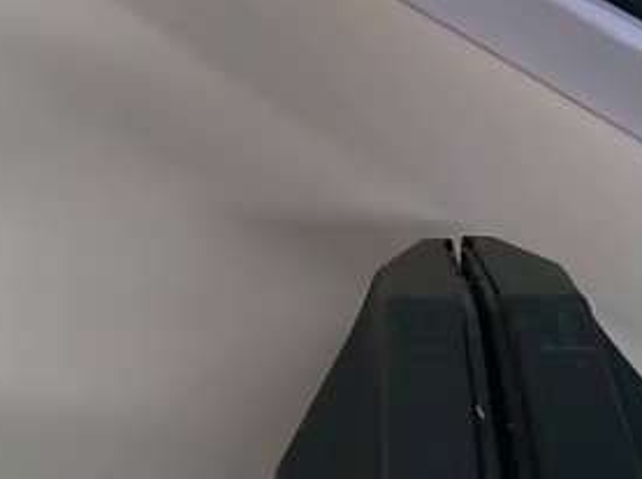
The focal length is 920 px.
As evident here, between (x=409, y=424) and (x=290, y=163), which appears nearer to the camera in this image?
(x=409, y=424)

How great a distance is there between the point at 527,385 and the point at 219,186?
53mm

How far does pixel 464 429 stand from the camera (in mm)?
65

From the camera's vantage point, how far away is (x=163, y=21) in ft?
0.38

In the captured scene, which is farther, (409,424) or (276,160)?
(276,160)

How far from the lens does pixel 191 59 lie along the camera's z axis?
11.5 centimetres

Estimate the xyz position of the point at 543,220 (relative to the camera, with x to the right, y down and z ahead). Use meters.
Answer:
(0.025, -0.002, 0.103)

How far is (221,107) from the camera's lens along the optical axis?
0.369 ft

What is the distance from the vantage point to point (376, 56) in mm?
113

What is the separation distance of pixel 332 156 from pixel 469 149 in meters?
0.02

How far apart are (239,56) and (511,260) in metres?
0.05

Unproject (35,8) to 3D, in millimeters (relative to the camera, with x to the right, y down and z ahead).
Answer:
(-37, -30, 119)

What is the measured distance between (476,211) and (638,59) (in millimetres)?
25

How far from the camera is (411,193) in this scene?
0.11 m

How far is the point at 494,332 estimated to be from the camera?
0.240ft

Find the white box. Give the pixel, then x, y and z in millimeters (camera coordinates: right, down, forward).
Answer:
(606, 68), at (32, -19, 99)

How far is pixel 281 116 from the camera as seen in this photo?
0.366ft
